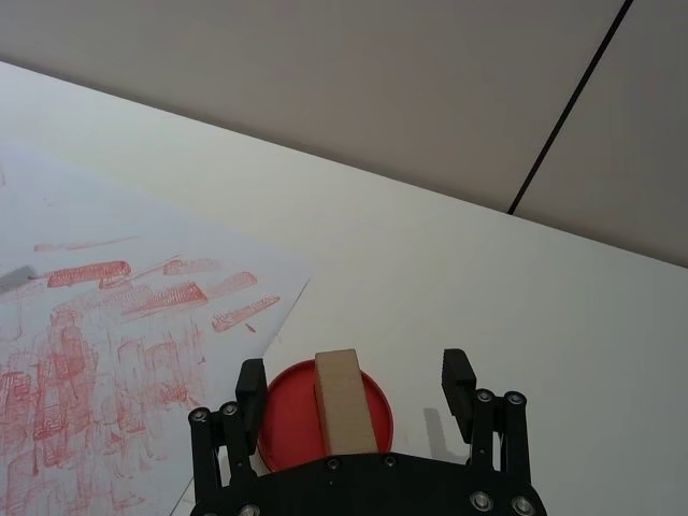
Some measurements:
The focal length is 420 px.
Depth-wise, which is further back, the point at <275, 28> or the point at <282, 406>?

the point at <275, 28>

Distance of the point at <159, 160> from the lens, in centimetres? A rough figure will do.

33 cm

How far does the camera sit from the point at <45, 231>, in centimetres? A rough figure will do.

27 cm

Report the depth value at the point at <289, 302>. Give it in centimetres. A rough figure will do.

26 cm

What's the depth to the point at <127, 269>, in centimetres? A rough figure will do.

26 cm

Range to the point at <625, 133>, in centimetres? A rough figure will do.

28 cm

